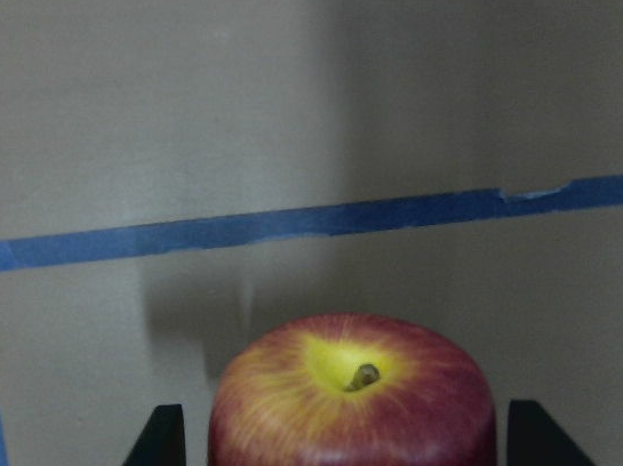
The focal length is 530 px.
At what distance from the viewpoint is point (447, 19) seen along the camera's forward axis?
16.5cm

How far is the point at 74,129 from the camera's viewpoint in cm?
16.4

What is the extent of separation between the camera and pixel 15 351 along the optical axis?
0.174 metres

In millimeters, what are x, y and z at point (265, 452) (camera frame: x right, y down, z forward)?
(-10, 49, 118)

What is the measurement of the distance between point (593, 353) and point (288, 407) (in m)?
0.118

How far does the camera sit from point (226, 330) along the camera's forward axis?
17.6 centimetres

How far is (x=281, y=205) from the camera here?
0.171m

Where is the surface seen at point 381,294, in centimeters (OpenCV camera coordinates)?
(2.3, 2.0, 17.7)

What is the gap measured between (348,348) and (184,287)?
62mm

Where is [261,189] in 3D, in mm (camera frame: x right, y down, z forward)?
(-16, -14, 170)

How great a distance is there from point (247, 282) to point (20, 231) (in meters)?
0.075

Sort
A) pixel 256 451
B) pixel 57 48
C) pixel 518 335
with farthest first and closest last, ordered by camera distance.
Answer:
pixel 518 335
pixel 57 48
pixel 256 451

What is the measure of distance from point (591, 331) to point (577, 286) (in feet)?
0.056

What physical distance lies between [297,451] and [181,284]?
0.076 meters

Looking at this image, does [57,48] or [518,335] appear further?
[518,335]

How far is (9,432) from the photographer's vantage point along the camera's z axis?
0.584 feet

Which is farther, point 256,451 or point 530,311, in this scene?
point 530,311

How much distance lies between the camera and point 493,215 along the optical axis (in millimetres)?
174

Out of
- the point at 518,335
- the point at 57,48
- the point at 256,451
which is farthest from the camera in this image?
the point at 518,335

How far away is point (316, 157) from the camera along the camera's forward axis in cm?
16.9

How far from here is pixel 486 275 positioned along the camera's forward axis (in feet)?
0.581

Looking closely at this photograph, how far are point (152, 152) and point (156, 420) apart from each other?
0.264 feet
